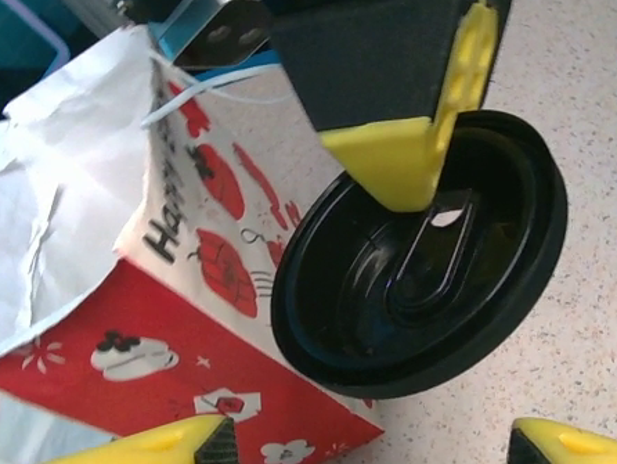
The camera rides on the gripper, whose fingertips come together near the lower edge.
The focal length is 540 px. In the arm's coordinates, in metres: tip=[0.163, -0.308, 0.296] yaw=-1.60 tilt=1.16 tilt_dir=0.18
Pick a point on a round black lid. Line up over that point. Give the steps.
Round black lid: pixel (424, 255)
Spot straight below the gripper: below the picture
Offset right in the picture ≈ -0.001 m
Offset up in the picture ≈ 0.066 m
Picture right, in the arm's axes = (cos(yaw), sin(yaw)) = (cos(-1.60), sin(-1.60)) = (-0.029, -1.000)
Picture up, in the arm's axes = (-sin(yaw), cos(yaw)) = (1.000, -0.029)
Move = offset right * picture right + offset up * picture up = -0.001 * (-0.029, -1.000) + 0.066 * (1.000, -0.029) = (0.066, -0.001) m
Goal = tip + move = (0.163, -0.308) + (0.066, -0.001) = (0.229, -0.309) m
Distance to move = sqrt(0.066^2 + (-0.001)^2) = 0.066 m
Lined up before moving (within 0.02 m)? 0.066 >= 0.02, so no
